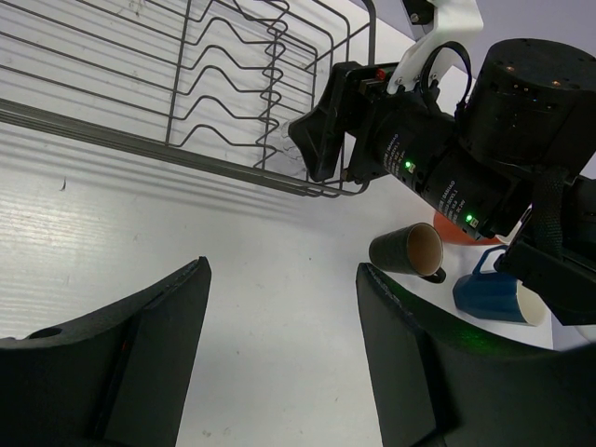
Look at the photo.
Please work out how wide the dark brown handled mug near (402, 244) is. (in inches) 3.6 inches
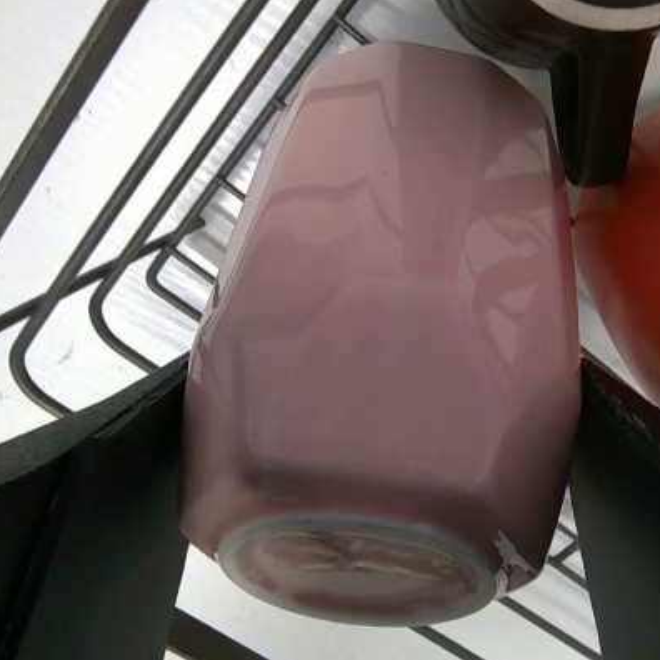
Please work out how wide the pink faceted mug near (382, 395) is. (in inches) 2.7 inches
